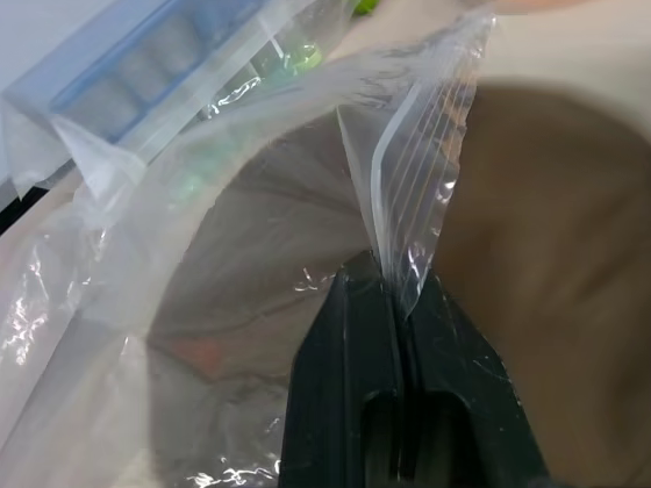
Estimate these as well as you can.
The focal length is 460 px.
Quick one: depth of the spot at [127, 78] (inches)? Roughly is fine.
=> roughly 13 in
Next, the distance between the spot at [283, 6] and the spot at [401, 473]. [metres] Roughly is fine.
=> roughly 0.40 m
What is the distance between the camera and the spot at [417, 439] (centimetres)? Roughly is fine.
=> roughly 7 cm
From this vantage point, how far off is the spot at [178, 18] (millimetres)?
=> roughly 344 mm
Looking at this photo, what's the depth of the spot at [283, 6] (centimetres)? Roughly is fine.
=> roughly 38 cm
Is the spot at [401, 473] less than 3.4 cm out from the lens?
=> no
